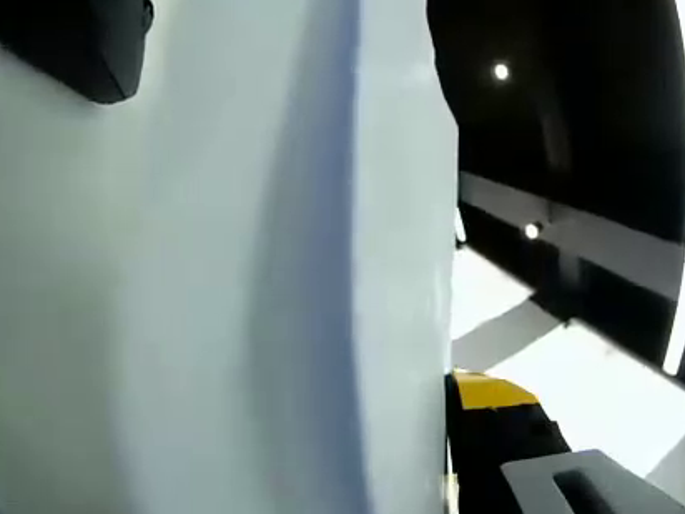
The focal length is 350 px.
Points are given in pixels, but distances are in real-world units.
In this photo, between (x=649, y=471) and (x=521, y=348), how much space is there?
5.957ft

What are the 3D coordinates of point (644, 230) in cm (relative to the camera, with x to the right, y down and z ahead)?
(214.8, -12.3, 184.0)

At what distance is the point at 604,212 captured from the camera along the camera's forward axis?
7.203 feet

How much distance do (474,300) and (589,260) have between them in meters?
1.582

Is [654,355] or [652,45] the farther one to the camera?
[654,355]

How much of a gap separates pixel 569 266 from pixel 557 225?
1.675 feet

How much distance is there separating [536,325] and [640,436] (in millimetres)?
1722

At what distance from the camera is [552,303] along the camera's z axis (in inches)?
131.06

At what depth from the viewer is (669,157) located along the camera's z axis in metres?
1.426

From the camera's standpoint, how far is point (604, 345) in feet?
8.292

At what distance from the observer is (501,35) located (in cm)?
243.8

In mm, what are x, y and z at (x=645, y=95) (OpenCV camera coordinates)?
(1870, -995, 1411)

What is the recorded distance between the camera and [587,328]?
2797 millimetres

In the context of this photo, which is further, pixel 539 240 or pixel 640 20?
pixel 539 240

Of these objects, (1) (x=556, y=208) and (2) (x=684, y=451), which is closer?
(2) (x=684, y=451)

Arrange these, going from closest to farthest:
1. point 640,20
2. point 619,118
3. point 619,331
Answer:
1. point 640,20
2. point 619,118
3. point 619,331

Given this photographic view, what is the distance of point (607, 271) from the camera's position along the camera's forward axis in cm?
246.5

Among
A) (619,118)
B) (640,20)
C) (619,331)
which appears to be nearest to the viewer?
(640,20)

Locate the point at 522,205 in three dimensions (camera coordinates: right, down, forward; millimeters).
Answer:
(1844, -511, 3237)

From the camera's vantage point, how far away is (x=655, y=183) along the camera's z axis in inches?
63.30

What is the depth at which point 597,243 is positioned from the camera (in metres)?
2.402

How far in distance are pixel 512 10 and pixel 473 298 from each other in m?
3.209

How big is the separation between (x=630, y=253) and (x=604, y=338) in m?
1.001
